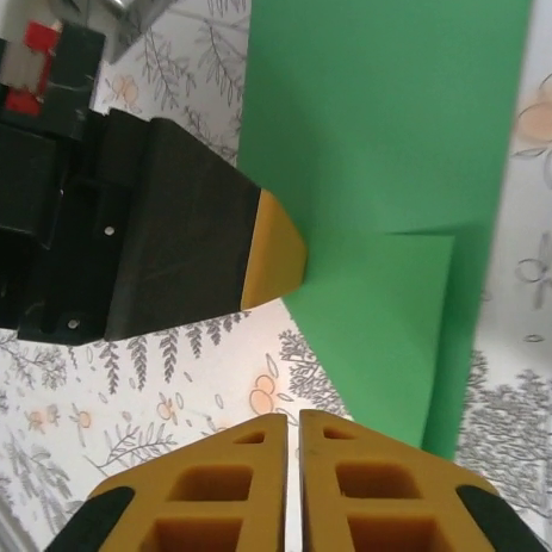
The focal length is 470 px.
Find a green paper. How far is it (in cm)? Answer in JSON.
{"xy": [354, 289], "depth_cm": 16.0}
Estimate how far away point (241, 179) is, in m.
0.133
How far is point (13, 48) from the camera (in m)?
0.091
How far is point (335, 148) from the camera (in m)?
0.163
